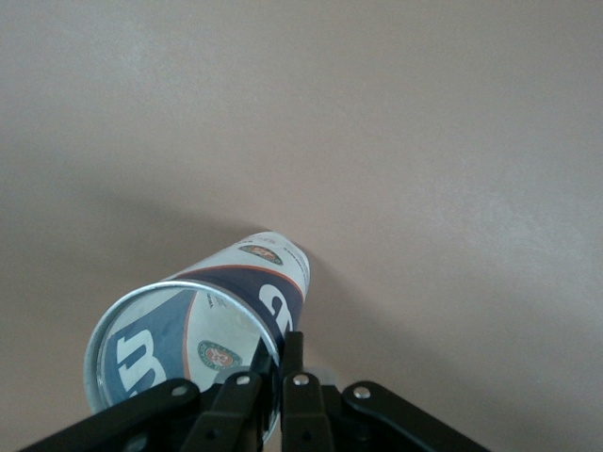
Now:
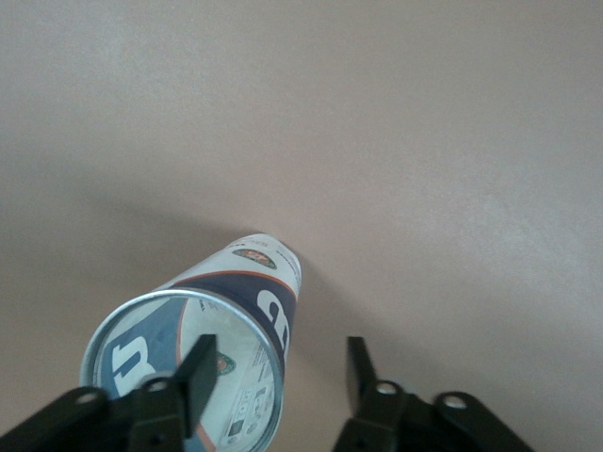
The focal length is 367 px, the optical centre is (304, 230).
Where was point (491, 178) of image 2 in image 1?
[496, 176]
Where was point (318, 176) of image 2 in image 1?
[330, 175]
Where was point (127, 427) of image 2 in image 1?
on the gripper
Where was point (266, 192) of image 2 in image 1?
[280, 191]
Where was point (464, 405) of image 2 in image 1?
on the gripper
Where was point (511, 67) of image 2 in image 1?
[515, 68]
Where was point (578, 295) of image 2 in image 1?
[581, 288]
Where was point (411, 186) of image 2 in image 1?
[419, 184]
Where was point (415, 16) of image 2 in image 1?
[423, 21]
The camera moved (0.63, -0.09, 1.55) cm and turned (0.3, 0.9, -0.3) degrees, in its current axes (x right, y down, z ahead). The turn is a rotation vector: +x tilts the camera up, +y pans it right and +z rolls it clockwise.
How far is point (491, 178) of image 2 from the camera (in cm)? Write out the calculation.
Match in image 1: (496, 176)
Lens distortion: small
Without the rotation = (496, 176) rotated by (-0.3, -0.9, 0.3) degrees = (489, 179)
Parallax in x = 489 - 491 = -2 px, too small to triangulate
Depth ~ 32.4 cm
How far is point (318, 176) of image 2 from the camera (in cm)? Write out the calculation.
Match in image 1: (330, 175)
Lens distortion: small
Without the rotation = (330, 175) rotated by (-0.3, -0.9, 0.3) degrees = (324, 177)
Parallax in x = 324 - 318 = 6 px, too small to triangulate
Depth ~ 32.8 cm
